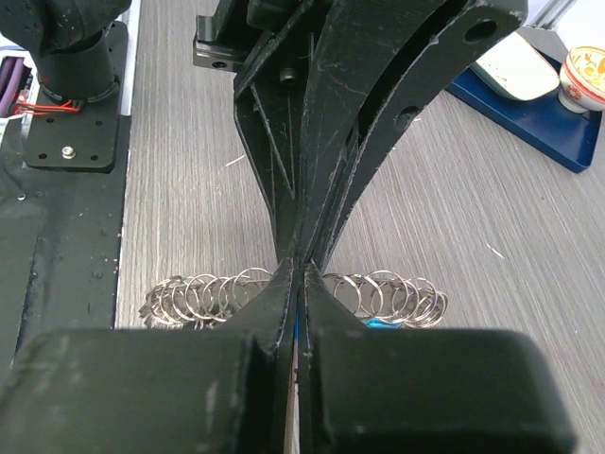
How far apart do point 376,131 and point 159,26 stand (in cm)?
42.0

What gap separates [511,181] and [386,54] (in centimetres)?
43.1

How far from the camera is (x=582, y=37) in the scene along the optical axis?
0.648 m

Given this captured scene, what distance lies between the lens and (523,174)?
46.6 cm

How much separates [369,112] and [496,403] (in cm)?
10.0

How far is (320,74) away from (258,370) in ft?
0.256

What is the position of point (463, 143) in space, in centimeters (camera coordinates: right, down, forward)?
(20.2, -10.5, 46.6)

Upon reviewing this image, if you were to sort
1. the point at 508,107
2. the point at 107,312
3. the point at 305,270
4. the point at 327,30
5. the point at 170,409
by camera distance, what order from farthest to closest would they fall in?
1. the point at 508,107
2. the point at 107,312
3. the point at 305,270
4. the point at 327,30
5. the point at 170,409

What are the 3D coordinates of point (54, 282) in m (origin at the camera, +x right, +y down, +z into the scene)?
(-0.189, 0.042, 0.277)

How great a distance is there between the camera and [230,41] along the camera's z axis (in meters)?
0.138

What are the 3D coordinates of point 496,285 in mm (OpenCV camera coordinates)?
(198, 60, 378)

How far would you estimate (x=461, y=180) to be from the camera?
0.435 meters

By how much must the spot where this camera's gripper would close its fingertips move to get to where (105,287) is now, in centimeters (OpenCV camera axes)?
(-15.2, 2.9, 13.7)

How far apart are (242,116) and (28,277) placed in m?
0.232

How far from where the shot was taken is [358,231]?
1.203ft

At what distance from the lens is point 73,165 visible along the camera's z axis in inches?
12.51

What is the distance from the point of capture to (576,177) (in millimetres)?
491

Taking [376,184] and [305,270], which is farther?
[376,184]

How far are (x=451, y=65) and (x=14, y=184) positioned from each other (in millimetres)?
345

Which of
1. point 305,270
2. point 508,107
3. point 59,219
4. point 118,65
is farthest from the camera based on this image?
point 508,107

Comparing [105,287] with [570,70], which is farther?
[570,70]

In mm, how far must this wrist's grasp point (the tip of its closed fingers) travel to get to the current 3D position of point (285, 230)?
17

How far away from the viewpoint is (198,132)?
375 millimetres

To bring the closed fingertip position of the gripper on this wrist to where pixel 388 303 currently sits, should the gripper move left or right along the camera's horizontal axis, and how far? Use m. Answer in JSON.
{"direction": "right", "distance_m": 0.040}

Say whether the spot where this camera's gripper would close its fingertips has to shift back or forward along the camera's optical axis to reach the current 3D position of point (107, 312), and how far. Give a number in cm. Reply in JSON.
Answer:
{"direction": "forward", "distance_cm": 12.9}

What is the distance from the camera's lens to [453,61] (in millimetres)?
103

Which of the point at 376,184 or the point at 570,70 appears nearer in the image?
the point at 376,184
